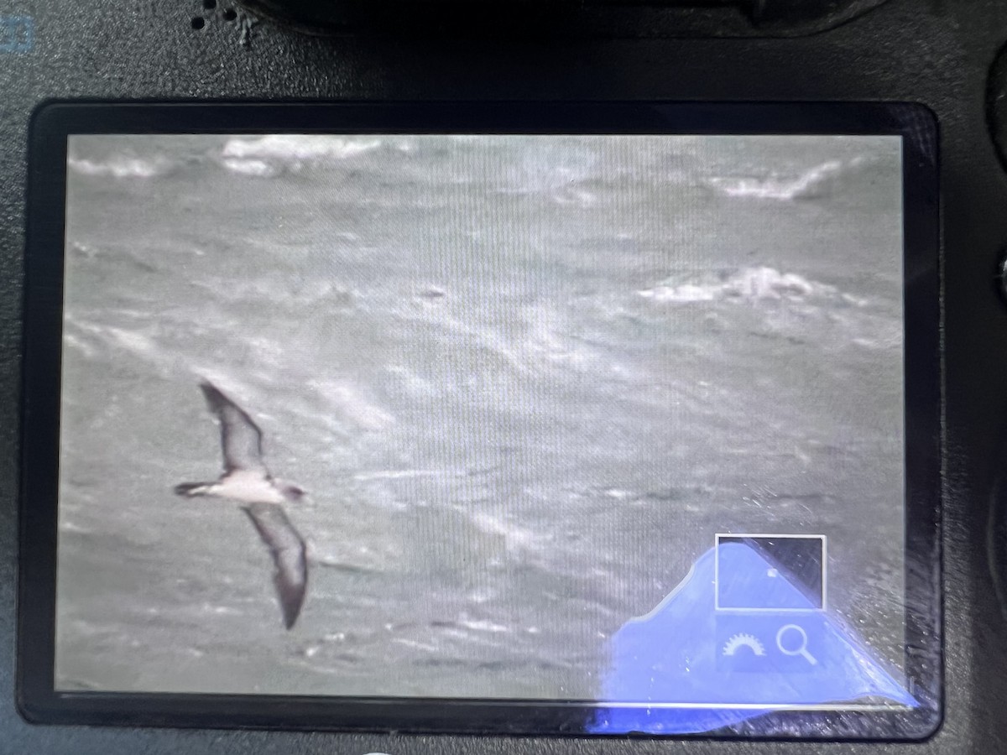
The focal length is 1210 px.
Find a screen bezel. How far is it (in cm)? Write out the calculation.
Pixel: (475, 122)
Edges: (24, 439), (941, 391)
Span in pixels = √((941 - 24)² + (439 - 391)²) = 918 px
Physical span ≈ 7.2 cm
Depth = focal length · physical span / span in pixels = 1210 · 7.2 / 918 = 9.5 cm
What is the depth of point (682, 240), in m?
0.094
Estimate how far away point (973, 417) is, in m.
0.094
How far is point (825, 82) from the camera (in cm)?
9.5
